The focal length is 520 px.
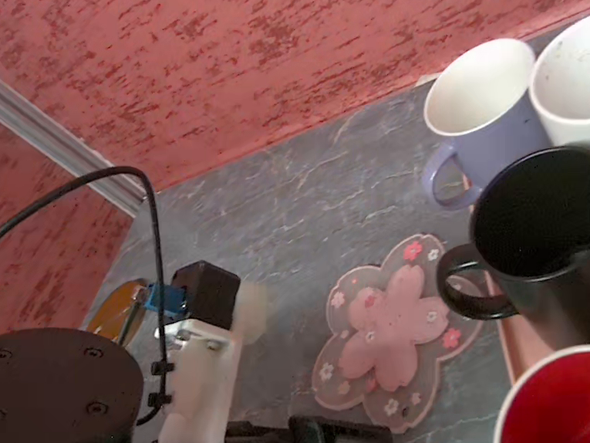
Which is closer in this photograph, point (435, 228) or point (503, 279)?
point (503, 279)

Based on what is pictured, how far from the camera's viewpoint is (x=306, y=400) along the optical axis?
434mm

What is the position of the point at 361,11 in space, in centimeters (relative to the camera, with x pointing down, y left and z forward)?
(-21.3, -7.5, 55.5)

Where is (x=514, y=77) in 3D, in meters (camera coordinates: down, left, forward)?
(-0.100, -0.163, 0.363)

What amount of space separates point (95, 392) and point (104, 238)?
0.777 m

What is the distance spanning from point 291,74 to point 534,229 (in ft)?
1.389

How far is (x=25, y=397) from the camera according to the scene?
0.582ft

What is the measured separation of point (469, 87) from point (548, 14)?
192 millimetres

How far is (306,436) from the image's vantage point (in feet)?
0.838

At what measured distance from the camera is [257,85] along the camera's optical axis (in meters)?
0.686

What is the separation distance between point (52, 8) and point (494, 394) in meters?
0.650

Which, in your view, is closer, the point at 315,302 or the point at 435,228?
the point at 435,228

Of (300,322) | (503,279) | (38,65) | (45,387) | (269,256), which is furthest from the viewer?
(38,65)

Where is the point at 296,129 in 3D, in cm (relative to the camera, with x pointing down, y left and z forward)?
(-12.1, -0.8, 73.6)

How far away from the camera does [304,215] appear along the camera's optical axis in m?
0.581

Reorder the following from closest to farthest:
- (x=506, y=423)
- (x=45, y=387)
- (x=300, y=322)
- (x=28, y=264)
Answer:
(x=45, y=387), (x=506, y=423), (x=300, y=322), (x=28, y=264)

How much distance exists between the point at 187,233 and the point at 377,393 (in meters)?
0.431

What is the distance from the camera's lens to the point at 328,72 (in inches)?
25.05

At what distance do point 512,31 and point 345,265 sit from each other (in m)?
0.291

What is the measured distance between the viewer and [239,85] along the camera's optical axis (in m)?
0.695

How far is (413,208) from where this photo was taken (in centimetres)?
46.6

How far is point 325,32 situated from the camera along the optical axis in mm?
591

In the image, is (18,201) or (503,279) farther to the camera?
(18,201)
